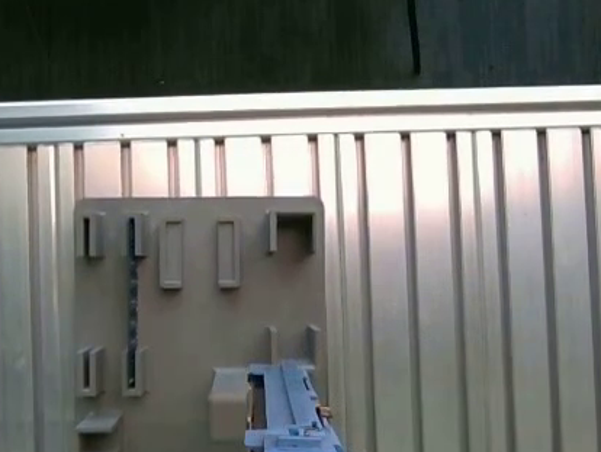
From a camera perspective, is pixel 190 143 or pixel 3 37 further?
pixel 3 37

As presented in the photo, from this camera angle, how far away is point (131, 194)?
474 millimetres

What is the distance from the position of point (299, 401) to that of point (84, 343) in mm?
323

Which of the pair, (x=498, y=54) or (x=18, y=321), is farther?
(x=498, y=54)

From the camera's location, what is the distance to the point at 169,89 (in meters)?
1.31

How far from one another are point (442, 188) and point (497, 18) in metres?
1.06

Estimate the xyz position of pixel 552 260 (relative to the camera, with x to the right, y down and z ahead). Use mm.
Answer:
(216, 30, 507)

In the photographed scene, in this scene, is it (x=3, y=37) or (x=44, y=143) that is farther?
(x=3, y=37)

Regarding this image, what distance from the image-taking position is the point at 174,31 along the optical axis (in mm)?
1319

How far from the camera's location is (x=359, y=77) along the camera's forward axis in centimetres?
134.9

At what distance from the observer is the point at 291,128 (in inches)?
19.44

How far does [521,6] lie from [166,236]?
1253mm

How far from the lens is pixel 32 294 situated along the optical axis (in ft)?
1.51

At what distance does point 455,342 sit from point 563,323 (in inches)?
3.79

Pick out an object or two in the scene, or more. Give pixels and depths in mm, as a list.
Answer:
- grey holder plate (201,323): 462 mm

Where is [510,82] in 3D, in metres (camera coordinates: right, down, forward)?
(0.486, -0.333, 1.390)

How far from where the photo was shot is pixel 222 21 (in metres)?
1.33

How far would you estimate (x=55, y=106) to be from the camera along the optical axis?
1.553 ft
